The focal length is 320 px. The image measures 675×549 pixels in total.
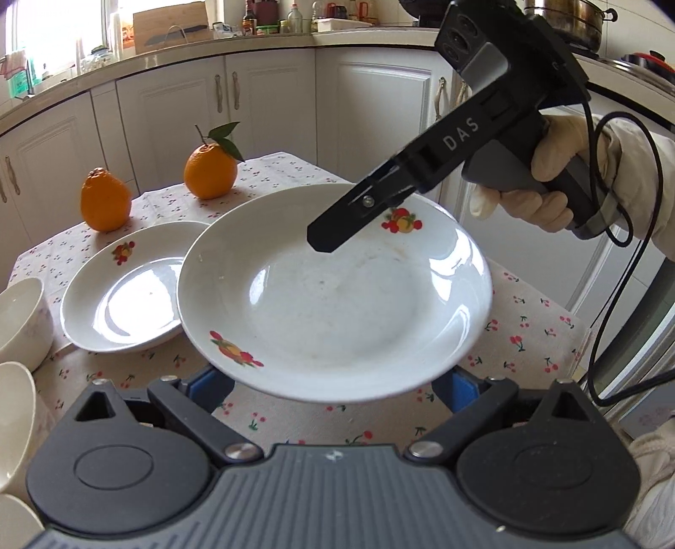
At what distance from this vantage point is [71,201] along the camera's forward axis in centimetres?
74.8

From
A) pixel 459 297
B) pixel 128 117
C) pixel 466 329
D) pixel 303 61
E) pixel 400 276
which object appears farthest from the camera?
pixel 303 61

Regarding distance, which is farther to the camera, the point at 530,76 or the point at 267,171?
the point at 267,171

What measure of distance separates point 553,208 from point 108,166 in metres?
1.137

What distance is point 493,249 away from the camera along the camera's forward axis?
829mm

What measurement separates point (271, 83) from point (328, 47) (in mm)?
260

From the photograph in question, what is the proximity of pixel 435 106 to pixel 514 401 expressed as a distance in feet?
2.847

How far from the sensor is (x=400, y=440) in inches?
6.91

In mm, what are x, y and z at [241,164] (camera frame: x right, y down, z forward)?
(-174, -226, 546)

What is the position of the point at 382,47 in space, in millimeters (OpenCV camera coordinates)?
(150, -734, 770)

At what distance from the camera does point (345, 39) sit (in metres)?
0.814

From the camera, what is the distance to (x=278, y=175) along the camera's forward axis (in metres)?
0.497

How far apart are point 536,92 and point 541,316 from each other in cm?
21.2

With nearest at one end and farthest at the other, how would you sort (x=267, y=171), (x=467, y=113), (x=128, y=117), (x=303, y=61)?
1. (x=467, y=113)
2. (x=267, y=171)
3. (x=128, y=117)
4. (x=303, y=61)

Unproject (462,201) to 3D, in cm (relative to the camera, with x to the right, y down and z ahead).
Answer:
(37.5, -24.1, 84.5)

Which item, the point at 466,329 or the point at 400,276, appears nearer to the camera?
the point at 466,329

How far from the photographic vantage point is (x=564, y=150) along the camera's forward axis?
136mm

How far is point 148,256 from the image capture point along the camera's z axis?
308 millimetres

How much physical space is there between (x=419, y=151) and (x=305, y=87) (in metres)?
1.220

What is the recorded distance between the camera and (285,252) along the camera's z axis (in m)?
0.208

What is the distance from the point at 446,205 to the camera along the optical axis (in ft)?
2.944

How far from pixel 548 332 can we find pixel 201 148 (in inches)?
18.99

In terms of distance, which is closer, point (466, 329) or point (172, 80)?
point (466, 329)
